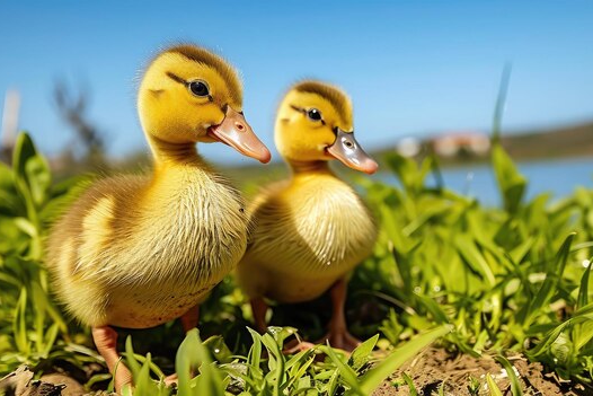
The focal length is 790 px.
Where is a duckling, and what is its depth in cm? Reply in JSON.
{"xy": [159, 211], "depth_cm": 31.6}
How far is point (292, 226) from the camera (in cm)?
36.3
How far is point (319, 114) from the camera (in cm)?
38.4
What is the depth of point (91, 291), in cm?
31.7
